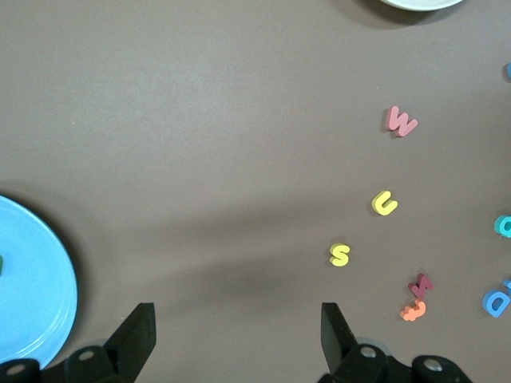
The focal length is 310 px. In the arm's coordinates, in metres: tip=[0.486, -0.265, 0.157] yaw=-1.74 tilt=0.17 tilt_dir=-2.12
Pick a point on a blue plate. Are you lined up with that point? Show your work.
Blue plate: pixel (37, 279)
Going straight down, the gripper lands at: (223, 231)
Error right in the picture ≈ -0.179 m
Error up in the picture ≈ -0.035 m
Picture right, in the arm's axes = (cos(yaw), sin(yaw)) = (cos(-1.74), sin(-1.74)) = (-0.168, -0.986)
Picture up, in the arm's axes = (-sin(yaw), cos(yaw)) = (0.986, -0.168)
Move = error right × picture right + error up × picture up = -0.179 × (-0.168, -0.986) + (-0.035) × (0.986, -0.168) = (-0.004, 0.182) m
Goal = tip + move = (0.486, -0.265) + (-0.004, 0.182) = (0.482, -0.083) m
Length of the move = √((-0.004)² + 0.182²) = 0.182 m
Lined up (within 0.02 m)? 0.182 ≥ 0.02, so no
